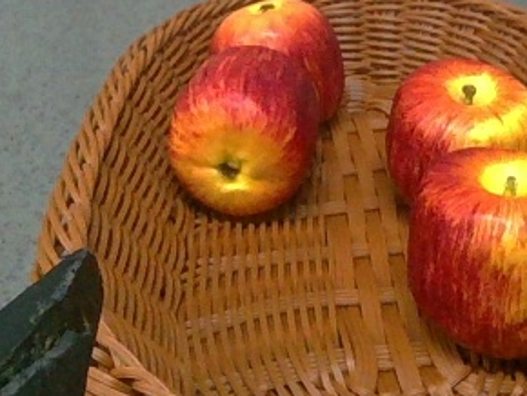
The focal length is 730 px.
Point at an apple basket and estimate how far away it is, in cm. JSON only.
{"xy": [269, 362], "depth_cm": 26.0}
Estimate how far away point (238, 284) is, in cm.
29.7
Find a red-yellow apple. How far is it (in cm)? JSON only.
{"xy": [500, 253], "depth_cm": 23.0}
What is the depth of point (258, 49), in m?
0.334
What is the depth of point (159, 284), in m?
0.281
